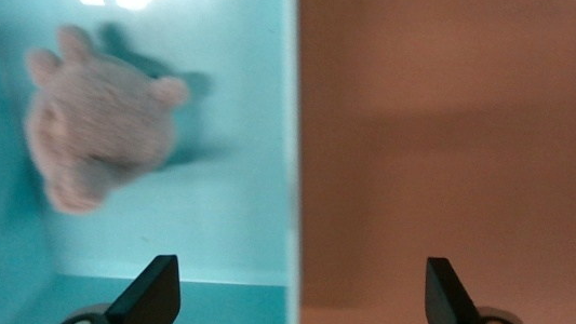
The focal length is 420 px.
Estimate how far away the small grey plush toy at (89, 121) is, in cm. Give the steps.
Real size ~ 9.7 cm
Opposite edges: (49, 202), (121, 60)
Size in pixels = sqrt((121 - 49)**2 + (202 - 60)**2) = 159 px
Distance = focal length * real size / size in pixels = 420 * 9.7 / 159 = 25.6 cm
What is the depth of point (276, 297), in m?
0.35
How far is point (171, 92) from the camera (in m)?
0.27
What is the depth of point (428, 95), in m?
0.30
